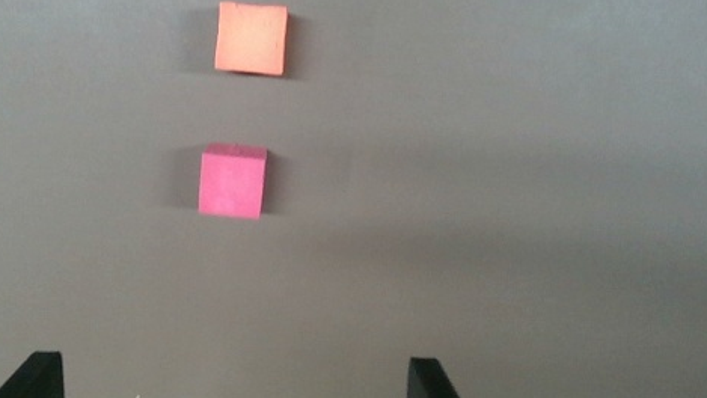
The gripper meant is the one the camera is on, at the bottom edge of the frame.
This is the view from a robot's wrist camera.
Which side would I find the pinkish-red cube on relative to my fingers, left or right?
Left.
gap between jaw tips and the orange block?
Approximately 406 mm.
Measured only along the gripper's pointing direction, how far away from the fingertips is the pinkish-red cube?
Approximately 394 mm.
